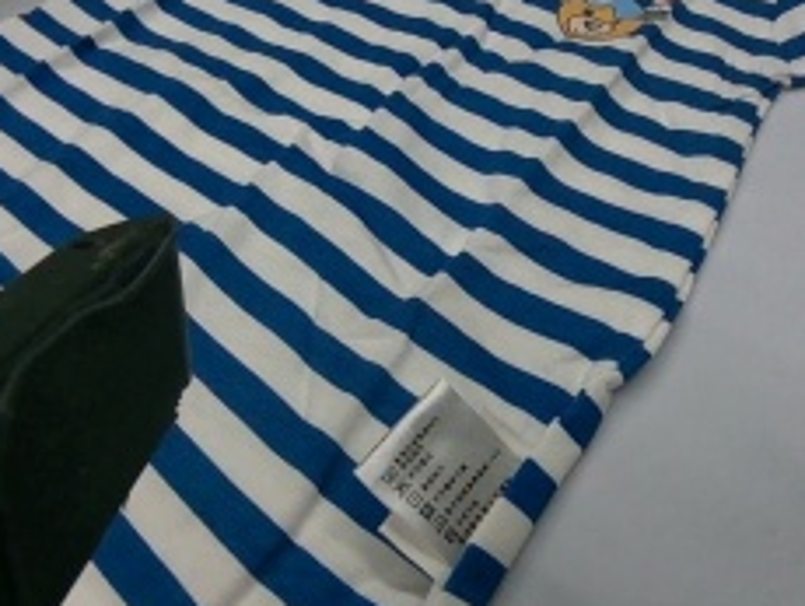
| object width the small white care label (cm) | 2.8 |
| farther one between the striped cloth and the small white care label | striped cloth |
